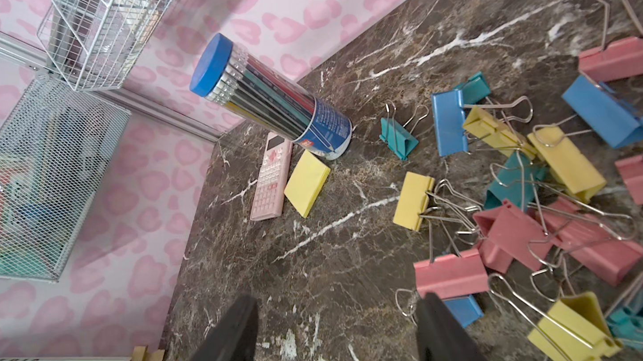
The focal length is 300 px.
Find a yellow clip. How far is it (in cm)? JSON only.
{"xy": [575, 173], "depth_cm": 19.7}
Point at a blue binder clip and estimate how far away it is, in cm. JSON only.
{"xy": [611, 116], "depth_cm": 19.5}
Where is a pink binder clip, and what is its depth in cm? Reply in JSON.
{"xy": [634, 55], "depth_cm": 20.2}
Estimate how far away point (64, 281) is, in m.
0.62
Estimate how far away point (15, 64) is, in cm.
64.8
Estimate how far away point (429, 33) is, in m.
0.38
